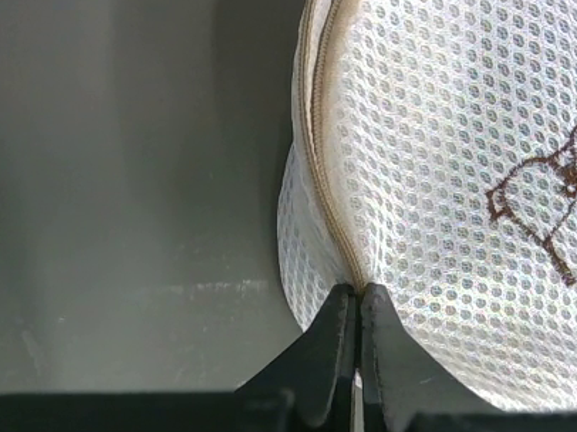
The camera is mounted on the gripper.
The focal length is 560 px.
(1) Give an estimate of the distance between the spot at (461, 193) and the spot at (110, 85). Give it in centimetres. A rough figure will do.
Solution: 11
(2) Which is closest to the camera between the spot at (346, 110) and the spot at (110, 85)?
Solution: spot at (346, 110)
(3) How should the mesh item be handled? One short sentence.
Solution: Grip it gently and avoid snagging the mesh or the zipper.
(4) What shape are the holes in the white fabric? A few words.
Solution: Small and round
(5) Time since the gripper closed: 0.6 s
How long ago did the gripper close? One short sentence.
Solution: The gripper closed 0.6 s ago.
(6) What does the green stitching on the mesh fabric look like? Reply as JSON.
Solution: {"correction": "The stitching is brown, not green", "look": "a curved outline"}
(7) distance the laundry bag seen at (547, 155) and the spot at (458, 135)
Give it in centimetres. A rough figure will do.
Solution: 3
